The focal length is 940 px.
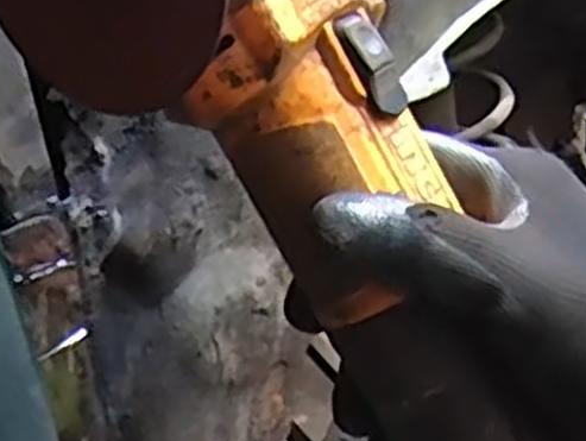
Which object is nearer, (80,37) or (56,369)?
(80,37)

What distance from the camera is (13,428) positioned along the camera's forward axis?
0.294m

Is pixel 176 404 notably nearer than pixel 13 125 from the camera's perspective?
No

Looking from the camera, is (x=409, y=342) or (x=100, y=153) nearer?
(x=409, y=342)

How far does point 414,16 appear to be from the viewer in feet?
1.857

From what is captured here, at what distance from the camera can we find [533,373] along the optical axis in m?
0.279

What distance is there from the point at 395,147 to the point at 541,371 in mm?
81

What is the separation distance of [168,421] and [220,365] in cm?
3.4

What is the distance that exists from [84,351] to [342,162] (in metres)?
0.176

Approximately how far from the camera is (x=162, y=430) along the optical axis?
0.448 m

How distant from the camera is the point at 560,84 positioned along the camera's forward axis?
1175 mm

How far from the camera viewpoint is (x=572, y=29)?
0.962 meters

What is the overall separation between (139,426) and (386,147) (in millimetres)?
217

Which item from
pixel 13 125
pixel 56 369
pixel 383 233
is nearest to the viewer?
pixel 383 233

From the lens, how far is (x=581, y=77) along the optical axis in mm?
1172

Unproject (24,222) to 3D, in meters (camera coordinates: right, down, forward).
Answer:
(-0.101, 0.001, 0.368)

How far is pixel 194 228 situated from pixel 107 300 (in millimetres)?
47

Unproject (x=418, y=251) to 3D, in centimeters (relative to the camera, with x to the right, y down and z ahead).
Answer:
(3.6, 0.9, 26.5)

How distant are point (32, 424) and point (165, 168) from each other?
0.139 m

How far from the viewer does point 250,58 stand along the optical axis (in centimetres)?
27.6

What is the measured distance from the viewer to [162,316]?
430mm

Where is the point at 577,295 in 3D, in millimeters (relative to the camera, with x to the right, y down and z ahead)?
(83, 22, 270)

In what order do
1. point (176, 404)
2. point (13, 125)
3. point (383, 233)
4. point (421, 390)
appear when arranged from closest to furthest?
point (383, 233) < point (421, 390) < point (13, 125) < point (176, 404)
